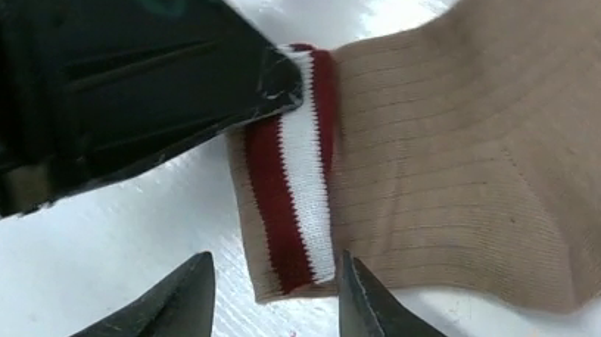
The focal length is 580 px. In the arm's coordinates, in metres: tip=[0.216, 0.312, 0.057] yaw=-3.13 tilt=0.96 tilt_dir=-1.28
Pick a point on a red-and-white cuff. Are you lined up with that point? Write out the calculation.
Red-and-white cuff: at (280, 156)
Going straight down, the gripper lands at: (310, 262)
Error right in the image ≈ -0.010 m
Error up in the image ≈ 0.032 m
Image right, in the arm's axes = (cos(yaw), sin(yaw)) = (cos(-3.13), sin(-3.13)) = (-1.000, -0.012)
Image up, in the arm's axes = (-sin(yaw), cos(yaw)) = (0.012, -1.000)
Move = error right × image right + error up × image up = -0.010 × (-1.000, -0.012) + 0.032 × (0.012, -1.000) = (0.010, -0.032) m
Goal = tip + move = (0.216, 0.312) + (0.010, -0.032) = (0.226, 0.280) m
Distance to move = √(0.010² + (-0.032)²) = 0.034 m
Lined up (within 0.02 m)? 0.034 ≥ 0.02, so no
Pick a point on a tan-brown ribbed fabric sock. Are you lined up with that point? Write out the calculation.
Tan-brown ribbed fabric sock: at (526, 136)
Going straight down, the gripper lands at: (310, 262)
Error right in the image ≈ 0.061 m
Error up in the image ≈ 0.037 m
Image right, in the arm's axes = (cos(yaw), sin(yaw)) = (cos(-3.13), sin(-3.13)) = (-1.000, -0.012)
Image up, in the arm's axes = (-sin(yaw), cos(yaw)) = (0.012, -1.000)
Move = error right × image right + error up × image up = 0.061 × (-1.000, -0.012) + 0.037 × (0.012, -1.000) = (-0.061, -0.038) m
Goal = tip + move = (0.216, 0.312) + (-0.061, -0.038) = (0.155, 0.274) m
Distance to move = √((-0.061)² + (-0.038)²) = 0.072 m
Lined up (within 0.02 m)? 0.072 ≥ 0.02, so no
